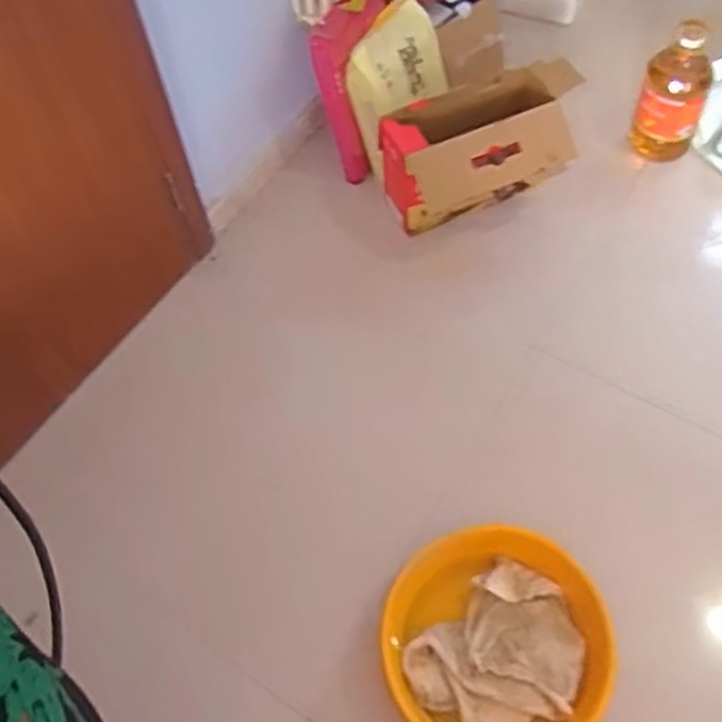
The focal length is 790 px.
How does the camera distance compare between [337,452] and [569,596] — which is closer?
[569,596]

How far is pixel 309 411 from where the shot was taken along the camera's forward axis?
5.982 ft

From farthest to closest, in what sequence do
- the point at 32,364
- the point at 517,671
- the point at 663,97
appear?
the point at 663,97 → the point at 32,364 → the point at 517,671

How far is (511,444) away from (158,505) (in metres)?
0.789

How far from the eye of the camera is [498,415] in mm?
1728

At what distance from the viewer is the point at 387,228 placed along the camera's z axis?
1.798 m

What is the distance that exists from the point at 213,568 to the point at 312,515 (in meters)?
0.234

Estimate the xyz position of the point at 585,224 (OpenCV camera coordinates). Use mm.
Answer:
(475, -296, 1641)

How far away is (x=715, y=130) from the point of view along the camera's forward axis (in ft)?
5.835

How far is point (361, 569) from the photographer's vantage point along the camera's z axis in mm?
1718

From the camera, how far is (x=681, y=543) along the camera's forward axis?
1.675 metres

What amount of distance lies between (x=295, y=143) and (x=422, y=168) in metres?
0.405

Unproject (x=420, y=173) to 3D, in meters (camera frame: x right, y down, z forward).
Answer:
(0.120, -0.383, 1.557)

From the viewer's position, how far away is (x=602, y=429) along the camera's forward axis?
167.7 centimetres

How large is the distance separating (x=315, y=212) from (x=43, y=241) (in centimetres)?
64.6

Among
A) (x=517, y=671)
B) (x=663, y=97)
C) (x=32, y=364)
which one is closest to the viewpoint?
(x=517, y=671)

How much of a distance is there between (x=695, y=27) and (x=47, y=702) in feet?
5.578

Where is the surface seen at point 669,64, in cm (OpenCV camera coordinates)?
(65.7, -63.7, 161.8)

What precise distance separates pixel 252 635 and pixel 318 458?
1.258ft

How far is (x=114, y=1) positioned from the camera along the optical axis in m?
1.305

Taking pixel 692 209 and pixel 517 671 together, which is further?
pixel 692 209

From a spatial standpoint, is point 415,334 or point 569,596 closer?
point 569,596

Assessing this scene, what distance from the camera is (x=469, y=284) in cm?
176.3
